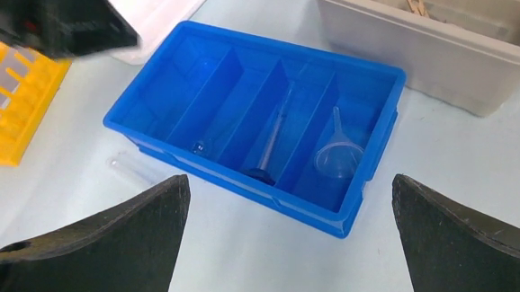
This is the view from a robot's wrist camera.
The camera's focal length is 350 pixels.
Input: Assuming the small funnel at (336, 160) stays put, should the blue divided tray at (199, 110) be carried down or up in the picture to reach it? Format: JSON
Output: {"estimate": "down"}
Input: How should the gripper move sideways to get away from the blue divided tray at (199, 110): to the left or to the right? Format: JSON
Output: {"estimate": "right"}
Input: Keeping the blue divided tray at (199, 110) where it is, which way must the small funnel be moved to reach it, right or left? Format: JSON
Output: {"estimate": "left"}
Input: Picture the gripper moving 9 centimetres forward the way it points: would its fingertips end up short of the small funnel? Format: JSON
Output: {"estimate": true}
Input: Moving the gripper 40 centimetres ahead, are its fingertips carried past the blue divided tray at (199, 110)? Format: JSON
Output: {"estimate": true}
